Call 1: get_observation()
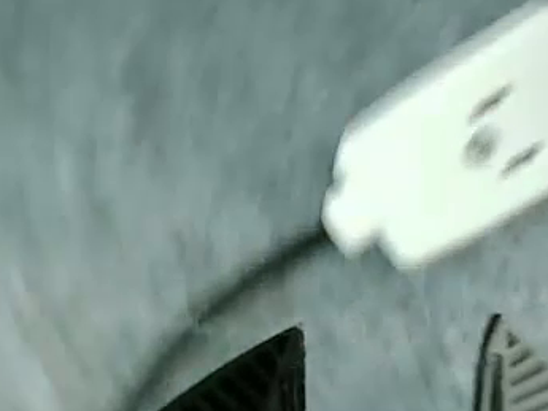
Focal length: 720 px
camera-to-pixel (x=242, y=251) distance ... 6.4in.
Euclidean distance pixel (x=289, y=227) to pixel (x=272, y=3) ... 1.9in.
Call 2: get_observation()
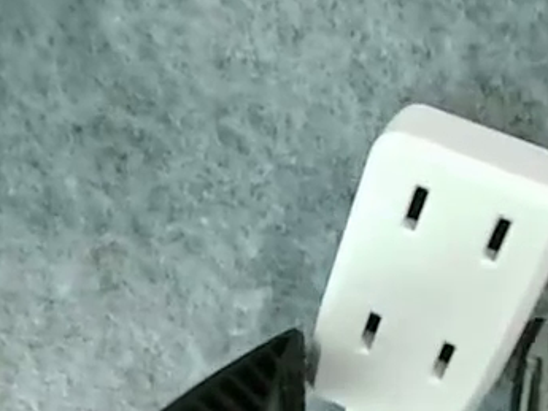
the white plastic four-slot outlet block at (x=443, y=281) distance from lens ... 4.1in.
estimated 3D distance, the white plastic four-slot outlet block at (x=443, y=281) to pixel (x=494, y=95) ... 1.2in.
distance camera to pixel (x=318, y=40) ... 4.6in.
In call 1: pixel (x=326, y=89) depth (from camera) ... 5.8in.
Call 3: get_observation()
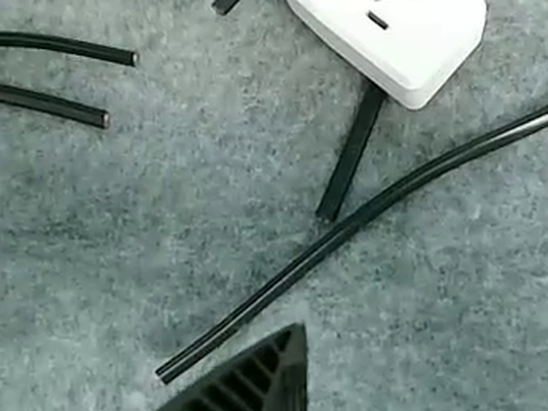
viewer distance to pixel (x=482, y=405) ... 7.0in.
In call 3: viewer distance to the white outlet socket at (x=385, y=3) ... 7.0in.
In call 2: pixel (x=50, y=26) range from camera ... 5.2in.
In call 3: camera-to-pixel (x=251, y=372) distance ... 4.6in.
